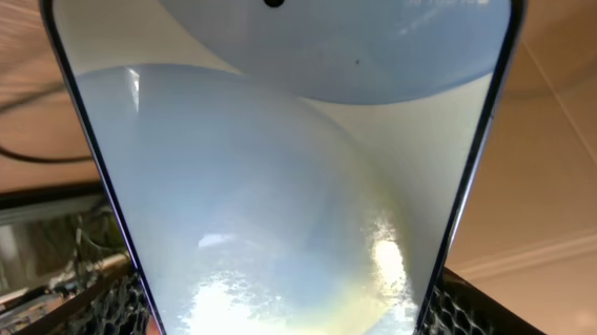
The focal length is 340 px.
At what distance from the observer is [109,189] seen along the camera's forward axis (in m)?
0.074

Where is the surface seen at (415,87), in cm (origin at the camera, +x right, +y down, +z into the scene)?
(2.1, -1.4, 6.1)

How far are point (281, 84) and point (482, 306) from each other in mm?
60

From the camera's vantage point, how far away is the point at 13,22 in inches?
6.59

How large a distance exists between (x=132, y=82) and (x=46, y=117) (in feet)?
0.835

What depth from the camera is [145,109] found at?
64 mm

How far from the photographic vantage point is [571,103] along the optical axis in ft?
2.359

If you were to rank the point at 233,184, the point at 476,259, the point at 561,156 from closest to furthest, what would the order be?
the point at 233,184, the point at 561,156, the point at 476,259

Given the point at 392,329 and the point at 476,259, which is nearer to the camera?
the point at 392,329

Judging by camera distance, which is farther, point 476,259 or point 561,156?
point 476,259

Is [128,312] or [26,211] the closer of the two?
[128,312]

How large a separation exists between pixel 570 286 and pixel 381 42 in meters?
0.944

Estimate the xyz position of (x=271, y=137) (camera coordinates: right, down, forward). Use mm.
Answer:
(-5, -6, 67)

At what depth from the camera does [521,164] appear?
0.774m

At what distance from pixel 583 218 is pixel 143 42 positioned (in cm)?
92.8

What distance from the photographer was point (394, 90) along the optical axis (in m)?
0.062

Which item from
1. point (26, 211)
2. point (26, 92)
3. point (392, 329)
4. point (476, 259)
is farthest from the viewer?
point (476, 259)

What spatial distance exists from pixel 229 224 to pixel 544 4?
695 mm

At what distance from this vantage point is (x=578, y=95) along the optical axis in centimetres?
71.2

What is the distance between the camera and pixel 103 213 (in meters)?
0.456

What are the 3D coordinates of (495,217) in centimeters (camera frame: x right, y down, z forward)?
(46.5, 11.9, 81.1)

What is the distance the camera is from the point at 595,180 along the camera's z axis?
2.331ft

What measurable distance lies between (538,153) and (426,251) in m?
0.844
